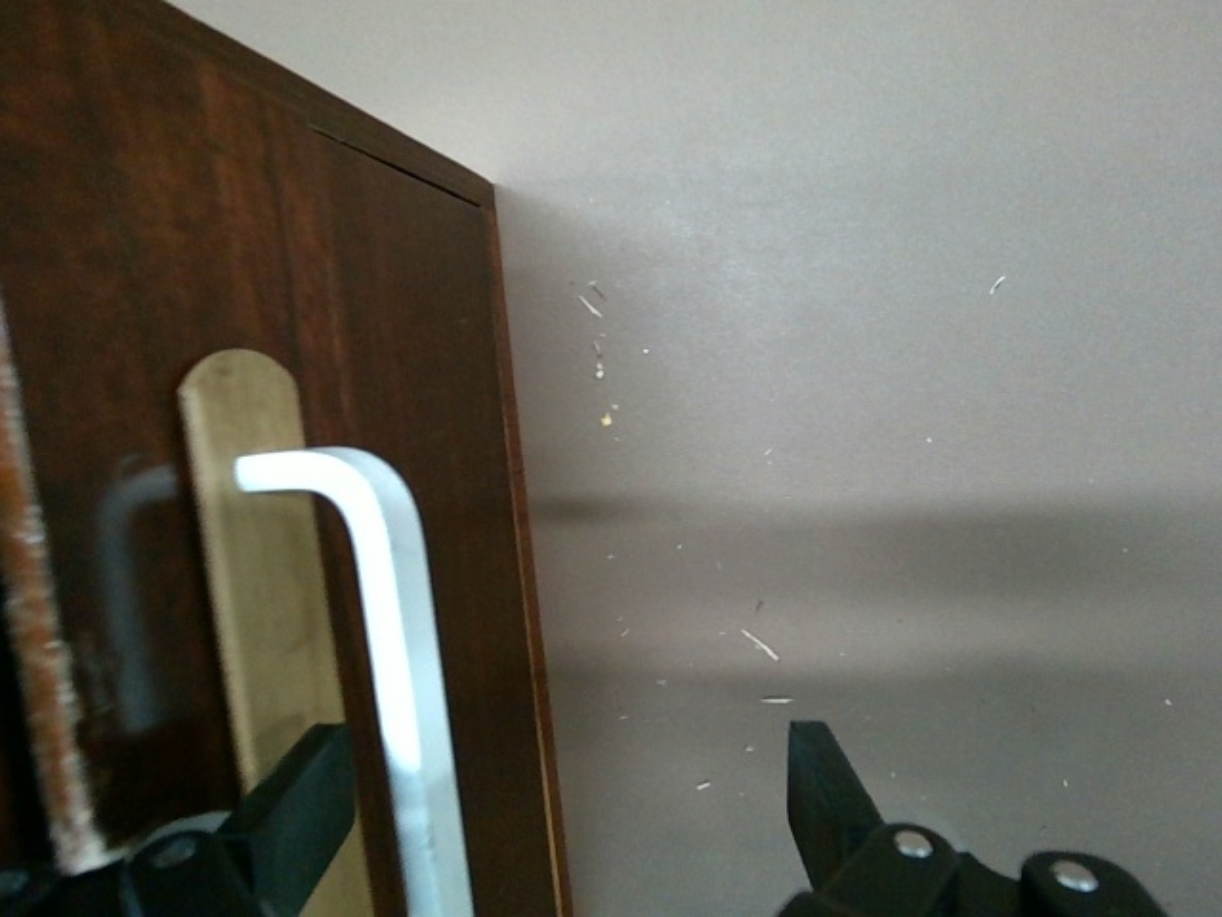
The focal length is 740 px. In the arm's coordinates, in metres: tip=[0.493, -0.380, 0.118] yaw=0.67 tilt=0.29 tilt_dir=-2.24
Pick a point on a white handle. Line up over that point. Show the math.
White handle: at (375, 505)
Spot straight below the gripper: (682, 580)
Error right in the image ~ -0.025 m
Error up in the image ~ 0.060 m
Image right, in the arm's axes = (cos(yaw), sin(yaw)) = (cos(0.67), sin(0.67)) = (0.784, 0.621)
Image up, in the arm's axes = (-sin(yaw), cos(yaw)) = (-0.621, 0.784)
Move = error right * image right + error up * image up = -0.025 * (0.784, 0.621) + 0.060 * (-0.621, 0.784) = (-0.057, 0.032) m
Target = tip + move = (0.493, -0.380) + (-0.057, 0.032) = (0.436, -0.348) m
Distance to move = sqrt((-0.057)**2 + 0.032**2) = 0.065 m
Lined up before the move (within 0.02 m)? 0.065 >= 0.02, so no
